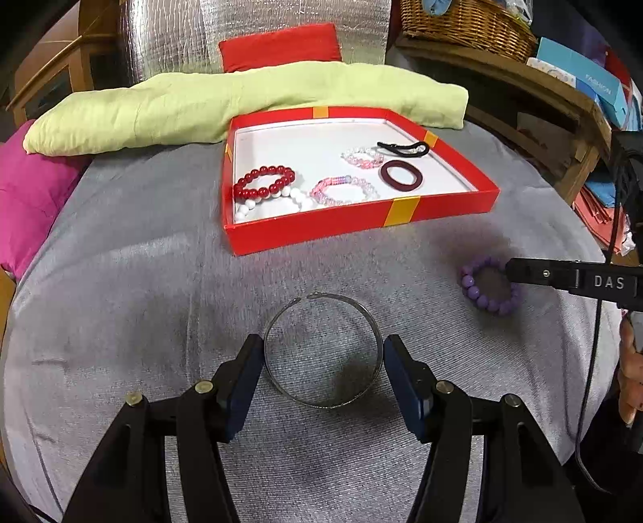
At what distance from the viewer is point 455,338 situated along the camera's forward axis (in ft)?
0.453

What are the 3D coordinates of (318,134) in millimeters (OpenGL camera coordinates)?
(-3, 201, -309)

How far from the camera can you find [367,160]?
0.844ft

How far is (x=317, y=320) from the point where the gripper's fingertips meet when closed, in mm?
18

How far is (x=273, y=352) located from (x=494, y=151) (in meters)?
0.560

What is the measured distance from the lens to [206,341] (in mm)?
135

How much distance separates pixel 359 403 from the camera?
0.385 feet

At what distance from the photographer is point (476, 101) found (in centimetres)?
64.8

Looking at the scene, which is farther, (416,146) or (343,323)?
(416,146)

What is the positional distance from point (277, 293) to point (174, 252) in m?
0.102

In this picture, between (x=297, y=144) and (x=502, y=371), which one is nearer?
(x=502, y=371)

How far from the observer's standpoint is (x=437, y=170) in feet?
0.855

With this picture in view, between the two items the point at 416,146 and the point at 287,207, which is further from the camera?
the point at 416,146

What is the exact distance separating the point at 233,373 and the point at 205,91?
380 mm

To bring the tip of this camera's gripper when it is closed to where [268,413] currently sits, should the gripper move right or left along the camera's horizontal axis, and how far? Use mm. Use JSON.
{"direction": "left", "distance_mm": 27}

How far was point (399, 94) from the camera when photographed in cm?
34.3

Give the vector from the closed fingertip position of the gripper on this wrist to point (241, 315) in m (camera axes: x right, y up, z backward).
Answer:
(-0.050, 0.010, -0.017)

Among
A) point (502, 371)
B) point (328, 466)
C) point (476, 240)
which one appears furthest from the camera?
point (476, 240)

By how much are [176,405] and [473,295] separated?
18.3 centimetres

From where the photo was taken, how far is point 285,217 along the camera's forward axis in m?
0.161

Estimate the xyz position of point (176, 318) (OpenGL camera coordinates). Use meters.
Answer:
(-0.097, -0.028, -0.143)

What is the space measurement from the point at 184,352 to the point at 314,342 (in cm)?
8.1

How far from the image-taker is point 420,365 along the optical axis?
85 mm

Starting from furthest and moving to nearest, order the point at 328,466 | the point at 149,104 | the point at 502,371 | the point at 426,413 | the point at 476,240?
the point at 149,104 > the point at 476,240 > the point at 502,371 > the point at 328,466 > the point at 426,413

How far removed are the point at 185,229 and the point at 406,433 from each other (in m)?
0.229

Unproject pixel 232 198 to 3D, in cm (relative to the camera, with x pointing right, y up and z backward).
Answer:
(-8.1, 7.1, -20.8)

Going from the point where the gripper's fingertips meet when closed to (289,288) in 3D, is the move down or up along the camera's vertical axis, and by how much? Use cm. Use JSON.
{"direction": "up", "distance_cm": 2.7}
